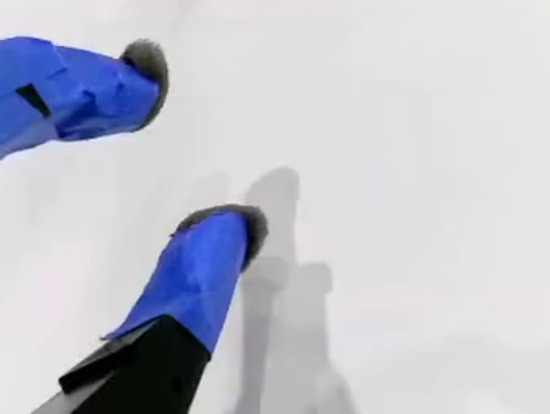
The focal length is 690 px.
Which object has the greater depth, the spot at pixel (313, 187) or the spot at pixel (440, 138)?
Of the spot at pixel (313, 187) and the spot at pixel (440, 138), the one farther from the camera is the spot at pixel (313, 187).
How distant is the spot at pixel (409, 382) from the spot at pixel (392, 146)?
The estimated distance from the spot at pixel (409, 382) to the spot at pixel (392, 146) is 2.0 inches.
how far apart the spot at pixel (313, 187) and the spot at pixel (282, 170)
Going straight from the spot at pixel (313, 187) to the spot at pixel (282, 170) covers 0.5 inches.
Estimate the camera's range to the spot at pixel (409, 382).
The camera sees the spot at pixel (409, 382) at a depth of 5.8 inches.
Depth-wise, the spot at pixel (282, 170) or the spot at pixel (359, 348): which comes first?
Of the spot at pixel (359, 348) and the spot at pixel (282, 170), the one nearer the lens is the spot at pixel (359, 348).
